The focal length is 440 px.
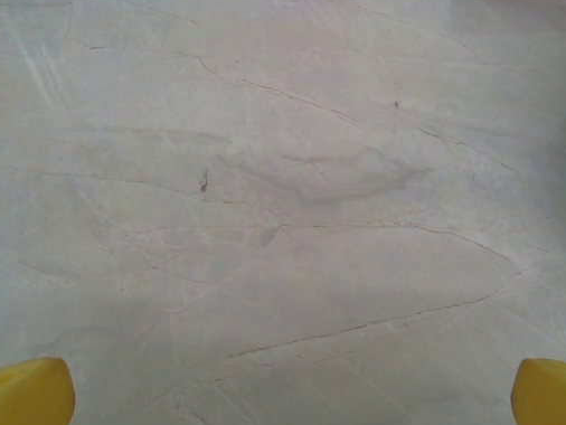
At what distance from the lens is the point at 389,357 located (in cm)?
15.1

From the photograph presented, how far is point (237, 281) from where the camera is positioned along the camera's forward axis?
0.170m

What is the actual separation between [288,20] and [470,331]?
0.756 feet

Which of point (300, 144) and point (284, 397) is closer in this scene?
point (284, 397)

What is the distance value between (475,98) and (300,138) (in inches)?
4.15

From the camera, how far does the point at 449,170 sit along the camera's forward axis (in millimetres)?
209

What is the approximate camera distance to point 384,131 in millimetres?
226

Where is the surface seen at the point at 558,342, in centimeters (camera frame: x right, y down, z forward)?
(9.9, 4.7, 15.5)

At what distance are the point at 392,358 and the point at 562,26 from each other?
0.908 ft

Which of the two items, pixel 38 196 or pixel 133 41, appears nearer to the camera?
pixel 38 196

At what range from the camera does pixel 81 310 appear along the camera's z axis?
16.1 cm

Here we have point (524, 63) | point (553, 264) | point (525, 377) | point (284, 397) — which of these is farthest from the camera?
point (524, 63)

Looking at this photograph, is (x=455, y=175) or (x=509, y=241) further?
(x=455, y=175)

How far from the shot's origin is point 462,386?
0.476 ft

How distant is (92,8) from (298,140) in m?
0.192

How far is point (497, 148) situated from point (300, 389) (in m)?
0.156

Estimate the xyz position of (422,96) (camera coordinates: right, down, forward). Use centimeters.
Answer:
(7.8, -6.5, 24.5)

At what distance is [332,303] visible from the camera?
6.47 inches

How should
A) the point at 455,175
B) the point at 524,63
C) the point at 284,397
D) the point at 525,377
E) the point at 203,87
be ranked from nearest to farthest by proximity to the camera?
the point at 525,377 → the point at 284,397 → the point at 455,175 → the point at 203,87 → the point at 524,63

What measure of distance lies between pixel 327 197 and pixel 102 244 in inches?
3.83

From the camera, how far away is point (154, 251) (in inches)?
7.02

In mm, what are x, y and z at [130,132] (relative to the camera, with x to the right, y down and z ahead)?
(-77, -40, 223)

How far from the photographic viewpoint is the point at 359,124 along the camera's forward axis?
229 mm
